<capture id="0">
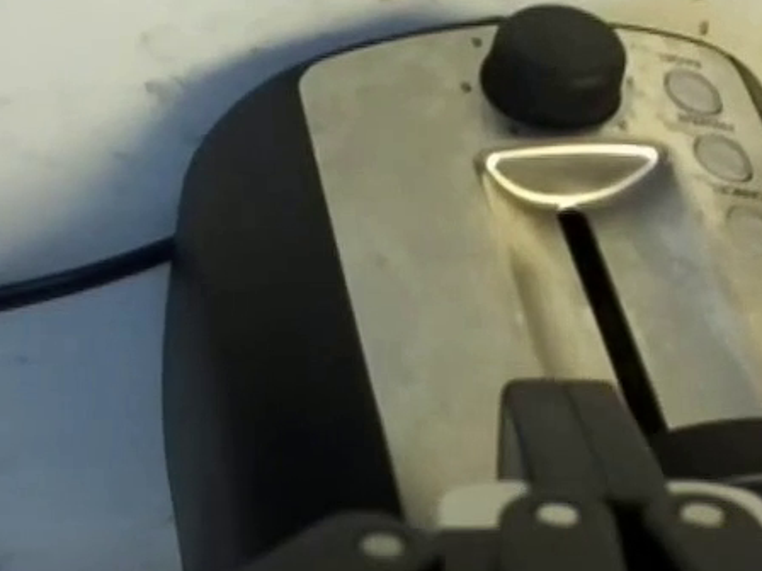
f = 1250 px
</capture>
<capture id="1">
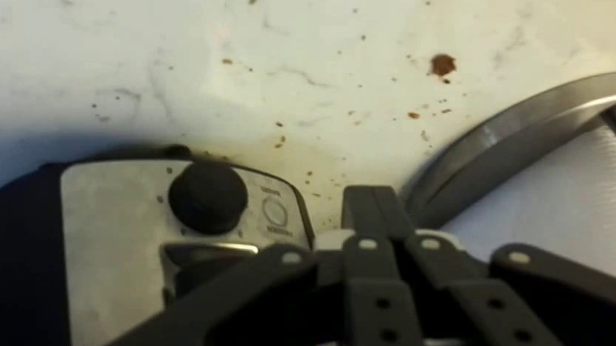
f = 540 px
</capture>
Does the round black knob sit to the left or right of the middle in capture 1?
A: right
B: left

B

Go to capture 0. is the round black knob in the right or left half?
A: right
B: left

A

